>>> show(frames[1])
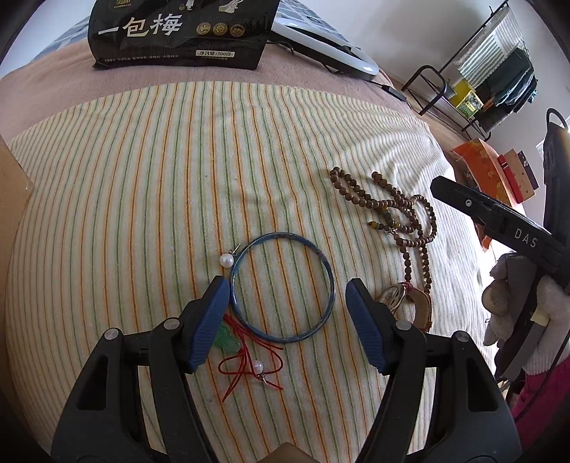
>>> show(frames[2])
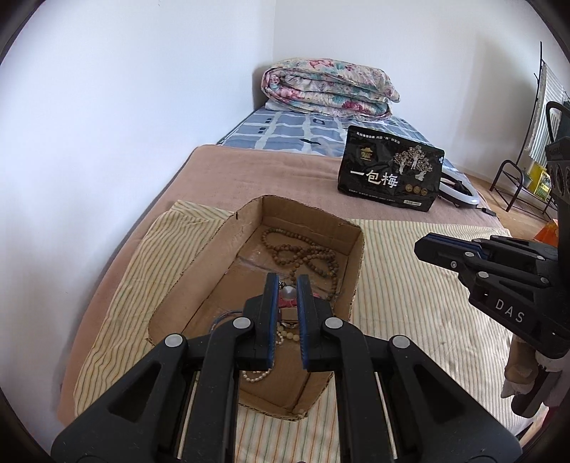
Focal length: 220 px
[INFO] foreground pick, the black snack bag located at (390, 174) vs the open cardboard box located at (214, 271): the open cardboard box
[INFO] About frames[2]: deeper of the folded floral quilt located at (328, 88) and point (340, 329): the folded floral quilt located at (328, 88)
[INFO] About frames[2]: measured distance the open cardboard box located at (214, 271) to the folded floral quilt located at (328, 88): 1085 millimetres
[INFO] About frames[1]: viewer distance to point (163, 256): 113 millimetres
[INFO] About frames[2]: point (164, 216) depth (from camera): 362 millimetres
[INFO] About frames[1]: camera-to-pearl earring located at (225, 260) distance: 125 millimetres
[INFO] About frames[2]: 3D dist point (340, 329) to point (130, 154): 430 millimetres
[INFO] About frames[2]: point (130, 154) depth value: 320 millimetres
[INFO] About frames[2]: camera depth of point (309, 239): 341 millimetres
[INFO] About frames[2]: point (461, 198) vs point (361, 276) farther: point (461, 198)
